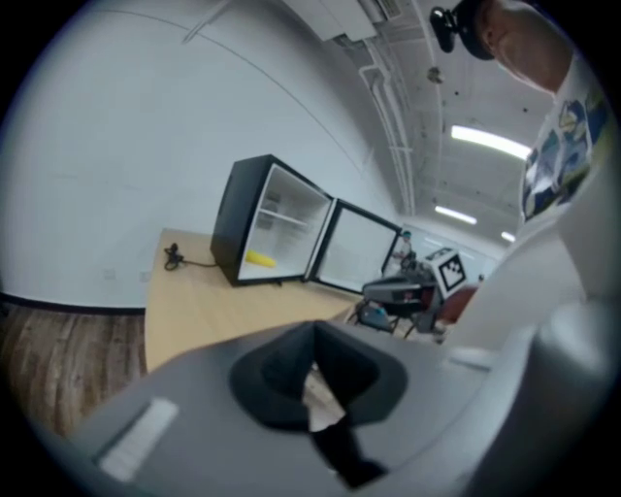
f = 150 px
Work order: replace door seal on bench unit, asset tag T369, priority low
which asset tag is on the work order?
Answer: T369
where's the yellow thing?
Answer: It's inside the open mini fridge, near the bottom.
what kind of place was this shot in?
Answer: An indoor room with white walls, exposed ceiling pipes and strip lights.
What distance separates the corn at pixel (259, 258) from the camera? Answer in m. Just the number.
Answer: 0.7
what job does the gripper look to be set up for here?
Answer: Probably moving items in or out of a mini fridge.
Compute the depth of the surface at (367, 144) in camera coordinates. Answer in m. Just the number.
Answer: 2.1
